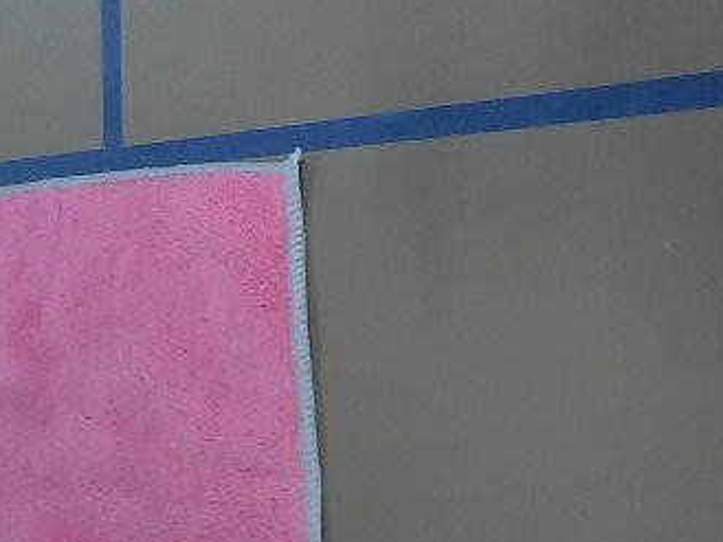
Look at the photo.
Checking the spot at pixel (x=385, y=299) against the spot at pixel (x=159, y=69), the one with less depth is the spot at pixel (x=385, y=299).
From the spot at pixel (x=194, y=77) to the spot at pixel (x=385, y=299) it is 117 mm.
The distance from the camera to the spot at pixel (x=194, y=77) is 380 mm.
